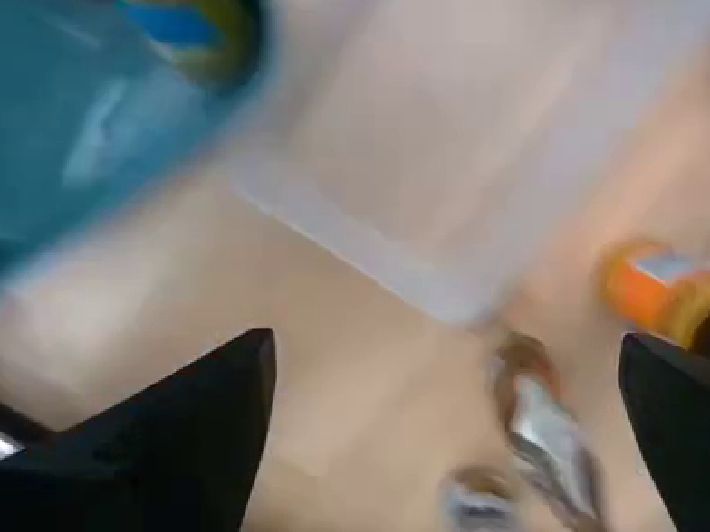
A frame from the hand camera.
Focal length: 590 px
What distance is the spot at pixel [47, 26] from the camera at? Report lengths in cm.
Answer: 27.3 cm
What's the distance from my viewpoint to the spot at pixel [475, 447]? Report lengths in cm.
Answer: 34.3 cm
What depth does the camera see the spot at pixel [393, 261] at? Report lengths in cm.
Answer: 30.9 cm
